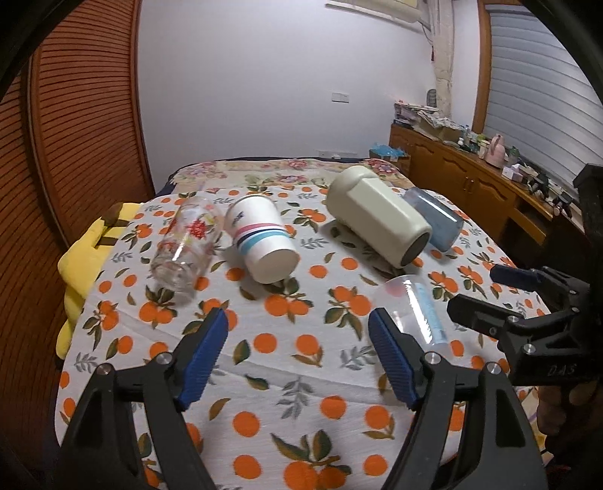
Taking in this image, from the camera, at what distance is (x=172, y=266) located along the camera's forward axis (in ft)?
0.653

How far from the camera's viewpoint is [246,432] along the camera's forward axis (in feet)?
0.417

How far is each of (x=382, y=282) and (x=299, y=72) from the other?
2099 millimetres

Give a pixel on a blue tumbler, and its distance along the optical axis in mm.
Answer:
[437, 222], 289 mm

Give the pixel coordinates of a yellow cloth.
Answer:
[87, 256]

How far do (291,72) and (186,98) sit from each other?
37.66 inches

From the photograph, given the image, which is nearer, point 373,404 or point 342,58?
point 373,404

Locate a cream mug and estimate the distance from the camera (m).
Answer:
(377,221), 0.257 m

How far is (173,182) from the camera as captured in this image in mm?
1058

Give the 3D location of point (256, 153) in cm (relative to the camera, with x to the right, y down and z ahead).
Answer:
(-40.9, -92.2, 203.9)

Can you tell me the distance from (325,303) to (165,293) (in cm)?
17.5

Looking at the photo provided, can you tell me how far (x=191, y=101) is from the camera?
1.576 meters

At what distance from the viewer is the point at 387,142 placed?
2160 mm

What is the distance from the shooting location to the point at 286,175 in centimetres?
119.0

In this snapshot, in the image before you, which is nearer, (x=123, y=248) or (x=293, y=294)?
(x=293, y=294)

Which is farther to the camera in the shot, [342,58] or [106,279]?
[342,58]

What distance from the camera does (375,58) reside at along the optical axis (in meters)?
1.551

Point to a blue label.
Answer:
(431, 315)

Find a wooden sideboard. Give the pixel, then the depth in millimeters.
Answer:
(471,185), 1199 millimeters

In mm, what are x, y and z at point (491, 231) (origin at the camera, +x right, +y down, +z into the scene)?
(1219, -121, 1092)

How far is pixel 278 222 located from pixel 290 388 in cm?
16.3

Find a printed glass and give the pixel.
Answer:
(187, 245)

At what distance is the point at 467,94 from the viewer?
1292 mm
